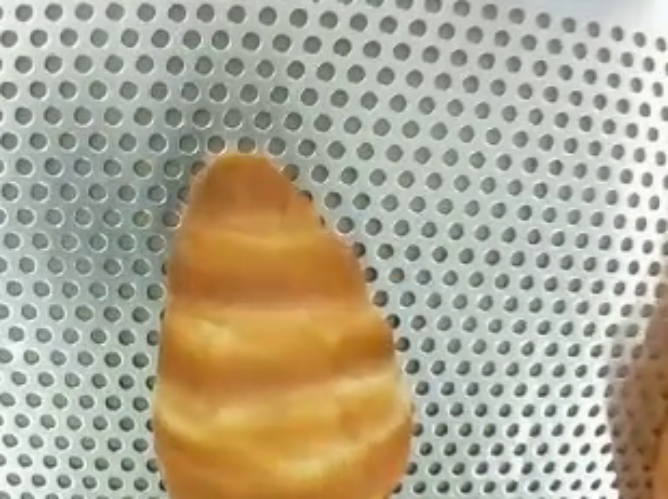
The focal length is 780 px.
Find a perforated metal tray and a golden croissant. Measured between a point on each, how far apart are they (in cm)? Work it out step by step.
Perforated metal tray: pixel (543, 115), depth ≈ 20.3 cm
Golden croissant: pixel (284, 405), depth ≈ 18.5 cm
Gap in the image plane ≈ 11.0 cm
Depth gap = 20.3 - 18.5 = 1.8 cm
Total distance = sqrt(gap in the image plane^2 + depth gap^2) = sqrt(11.0^2 + 1.8^2) = 11.1 cm
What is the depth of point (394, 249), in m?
0.216
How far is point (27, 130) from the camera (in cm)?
20.2
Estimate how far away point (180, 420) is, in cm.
19.2
